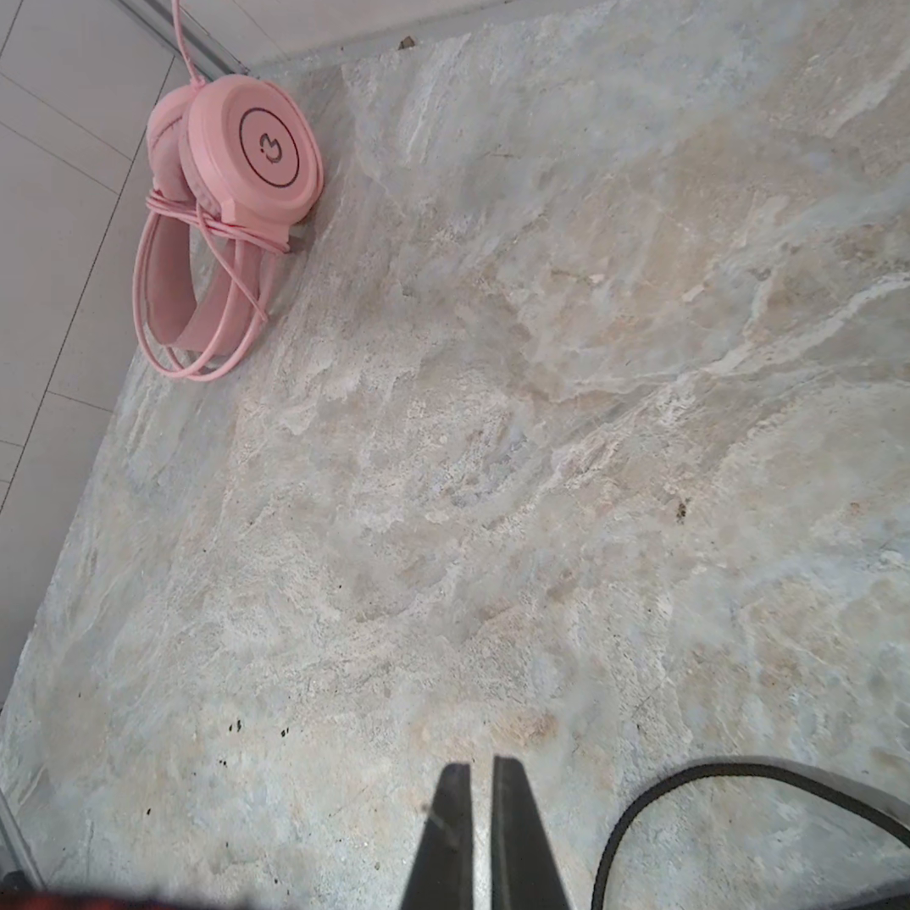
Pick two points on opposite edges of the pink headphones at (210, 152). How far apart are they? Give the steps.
True size ≈ 13.5 cm
Opposite edges: (148, 147), (321, 163)
Apparent size = √((321 − 148)² + (163 − 147)²) = 174 px
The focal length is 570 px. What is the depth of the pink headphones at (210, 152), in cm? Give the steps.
Distance = focal length × true size / apparent size = 570 × 13.5 / 174 = 44.2 cm
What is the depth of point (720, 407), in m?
0.260
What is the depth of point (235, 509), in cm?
44.5
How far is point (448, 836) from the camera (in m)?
0.073
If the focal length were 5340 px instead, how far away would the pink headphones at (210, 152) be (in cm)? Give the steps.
Distance = focal length × true size / apparent size = 5340 × 13.5 / 174 = 414.3 cm
